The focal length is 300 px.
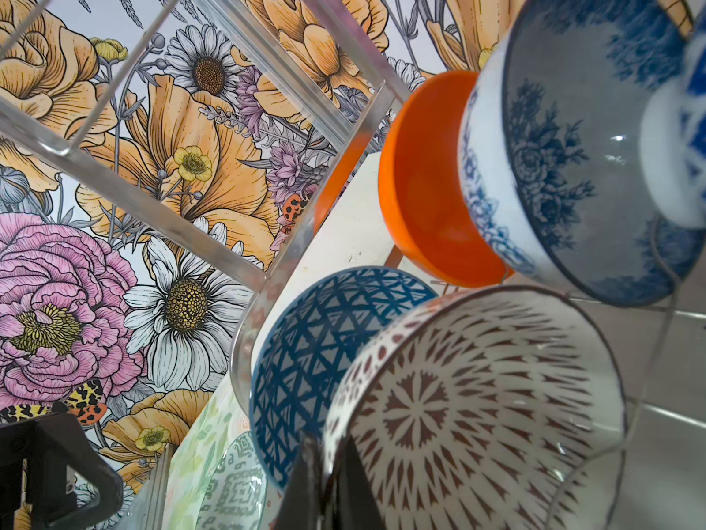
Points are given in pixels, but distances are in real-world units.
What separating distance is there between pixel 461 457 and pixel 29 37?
0.701m

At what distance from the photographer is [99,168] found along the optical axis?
130 millimetres

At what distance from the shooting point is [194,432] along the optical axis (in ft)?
1.750

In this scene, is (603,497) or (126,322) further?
(126,322)

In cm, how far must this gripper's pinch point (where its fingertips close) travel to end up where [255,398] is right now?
4.5

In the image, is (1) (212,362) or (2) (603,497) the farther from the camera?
(1) (212,362)

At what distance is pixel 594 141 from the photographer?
164 mm

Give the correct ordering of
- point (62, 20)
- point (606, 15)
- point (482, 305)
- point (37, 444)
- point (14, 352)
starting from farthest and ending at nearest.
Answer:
point (14, 352), point (62, 20), point (37, 444), point (606, 15), point (482, 305)

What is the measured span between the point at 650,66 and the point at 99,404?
0.811m

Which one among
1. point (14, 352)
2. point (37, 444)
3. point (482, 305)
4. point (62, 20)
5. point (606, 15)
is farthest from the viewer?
point (14, 352)

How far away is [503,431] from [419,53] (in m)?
0.389

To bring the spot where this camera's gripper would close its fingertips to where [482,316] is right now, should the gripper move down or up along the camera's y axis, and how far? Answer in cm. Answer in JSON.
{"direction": "up", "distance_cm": 3.8}

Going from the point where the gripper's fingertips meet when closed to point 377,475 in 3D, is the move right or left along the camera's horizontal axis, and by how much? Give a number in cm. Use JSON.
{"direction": "right", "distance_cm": 1.8}

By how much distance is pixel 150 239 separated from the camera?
52.0 centimetres

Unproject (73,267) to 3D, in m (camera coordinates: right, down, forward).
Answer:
(-0.487, 0.004, 0.475)

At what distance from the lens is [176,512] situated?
423 millimetres

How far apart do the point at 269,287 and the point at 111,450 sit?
682 millimetres

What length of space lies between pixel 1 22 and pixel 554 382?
727 mm

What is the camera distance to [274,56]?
534 millimetres

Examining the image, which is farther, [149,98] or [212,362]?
[212,362]

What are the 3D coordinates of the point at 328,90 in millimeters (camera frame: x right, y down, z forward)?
(-48, -300, 563)

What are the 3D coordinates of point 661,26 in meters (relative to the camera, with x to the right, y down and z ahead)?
(0.124, -0.090, 0.138)

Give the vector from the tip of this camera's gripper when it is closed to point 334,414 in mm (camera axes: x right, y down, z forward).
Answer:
(4, -16, -10)

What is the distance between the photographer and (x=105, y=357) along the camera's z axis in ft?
1.705

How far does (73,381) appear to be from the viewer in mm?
503

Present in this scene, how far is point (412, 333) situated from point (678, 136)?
91 mm

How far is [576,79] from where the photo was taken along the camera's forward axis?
0.155m
